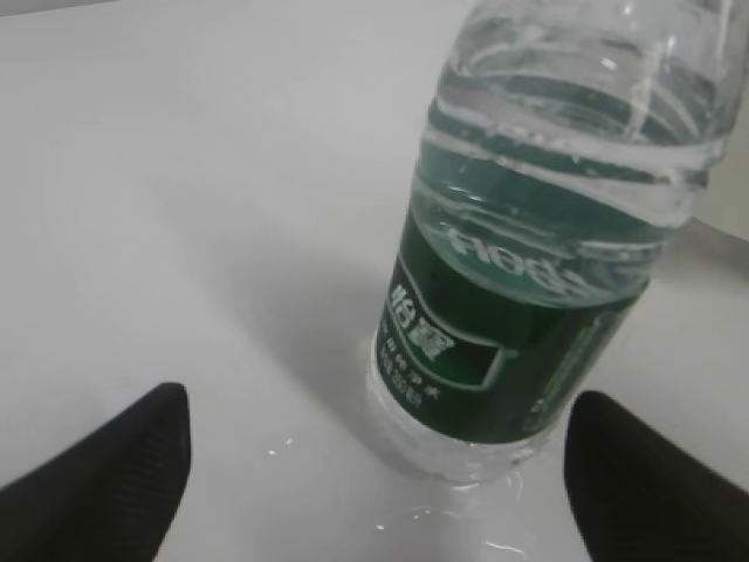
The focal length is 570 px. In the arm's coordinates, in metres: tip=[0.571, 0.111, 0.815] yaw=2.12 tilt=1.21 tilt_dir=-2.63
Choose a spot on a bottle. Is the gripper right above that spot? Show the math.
Bottle: at (519, 307)
Where the gripper would land: (365, 506)
Gap right in the picture ~ 0.022 m
Gap up in the picture ~ 0.008 m
Picture right, in the arm's axes = (cos(yaw), sin(yaw)) = (cos(2.12), sin(2.12)) = (-0.522, 0.853)
Picture up, in the arm's axes = (-sin(yaw), cos(yaw)) = (-0.853, -0.522)
Move = gap right * picture right + gap up * picture up = 0.022 * (-0.522, 0.853) + 0.008 * (-0.853, -0.522) = (-0.018, 0.015) m
Target = tip + move = (0.571, 0.111) + (-0.018, 0.015) = (0.553, 0.126) m
Length of the move = sqrt((-0.018)**2 + 0.015**2) = 0.023 m
Lined up (within 0.02 m)? 0.023 >= 0.02, so no
